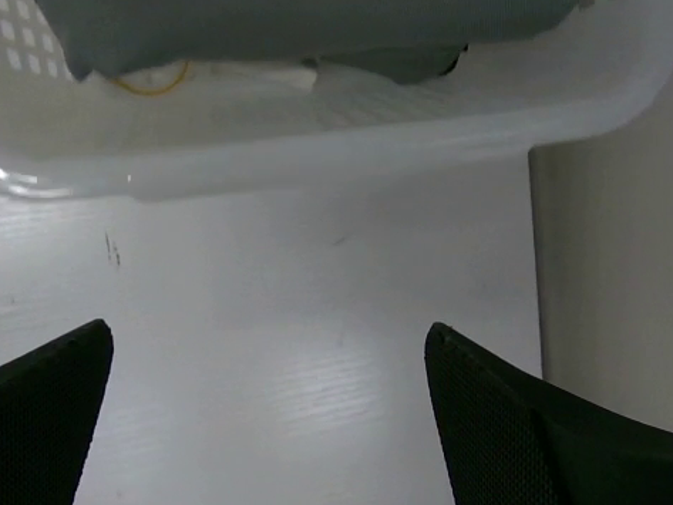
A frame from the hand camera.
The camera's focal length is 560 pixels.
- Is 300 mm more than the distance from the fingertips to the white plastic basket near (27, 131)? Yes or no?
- Yes
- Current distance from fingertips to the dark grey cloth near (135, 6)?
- The Euclidean distance from the gripper fingertips to the dark grey cloth near (135, 6) is 106 mm.
